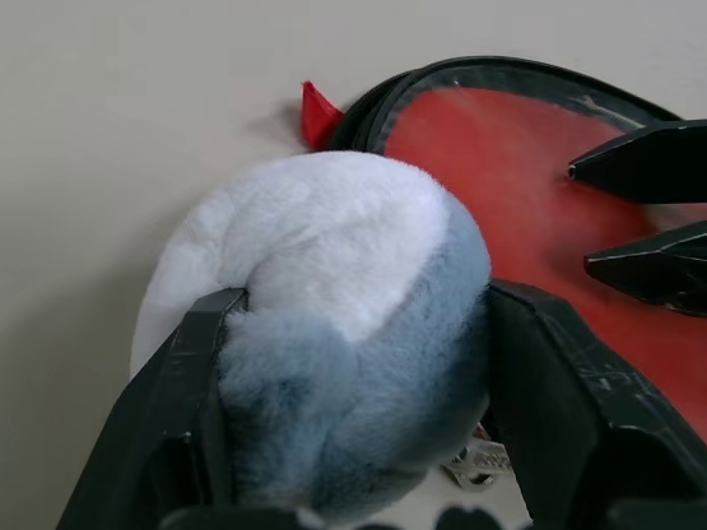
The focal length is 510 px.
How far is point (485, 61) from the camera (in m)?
0.191
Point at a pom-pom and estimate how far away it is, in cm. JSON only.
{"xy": [335, 317], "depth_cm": 7.7}
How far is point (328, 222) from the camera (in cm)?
9.0
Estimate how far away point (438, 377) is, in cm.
8.1
